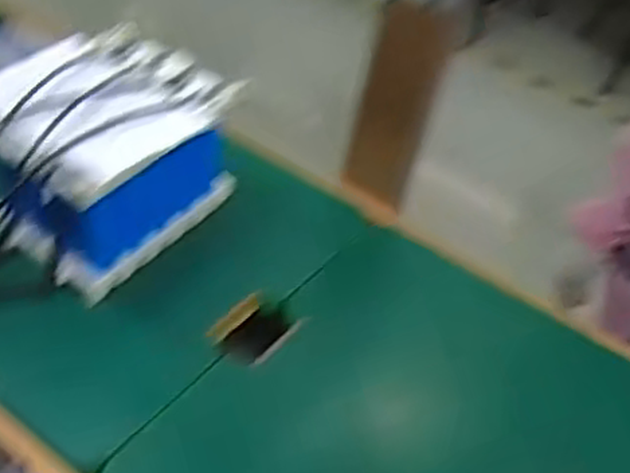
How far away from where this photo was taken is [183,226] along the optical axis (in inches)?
37.85

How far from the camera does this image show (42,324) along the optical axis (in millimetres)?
862

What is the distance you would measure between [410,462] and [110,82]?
0.520 metres

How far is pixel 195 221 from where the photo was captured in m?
0.977

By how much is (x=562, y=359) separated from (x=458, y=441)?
5.48 inches

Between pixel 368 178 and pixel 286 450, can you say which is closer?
pixel 286 450

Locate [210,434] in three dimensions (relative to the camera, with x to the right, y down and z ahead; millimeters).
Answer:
(-114, 216, 858)

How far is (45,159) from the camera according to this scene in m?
0.778

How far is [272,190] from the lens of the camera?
3.386ft

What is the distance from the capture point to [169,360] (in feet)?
2.901

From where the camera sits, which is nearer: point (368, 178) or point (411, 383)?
point (411, 383)

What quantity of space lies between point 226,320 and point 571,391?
37.7 cm

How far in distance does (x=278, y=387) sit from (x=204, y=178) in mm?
260

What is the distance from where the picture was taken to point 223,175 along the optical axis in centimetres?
98.7

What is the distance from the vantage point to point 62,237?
86.5 centimetres

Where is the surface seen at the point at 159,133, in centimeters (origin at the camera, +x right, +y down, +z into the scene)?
(-16.3, -10.5, 84.7)

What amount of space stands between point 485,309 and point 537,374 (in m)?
0.088

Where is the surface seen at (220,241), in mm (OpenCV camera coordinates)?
(-117, 7, 995)

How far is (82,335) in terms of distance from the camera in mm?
874

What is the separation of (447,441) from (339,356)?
0.490 ft
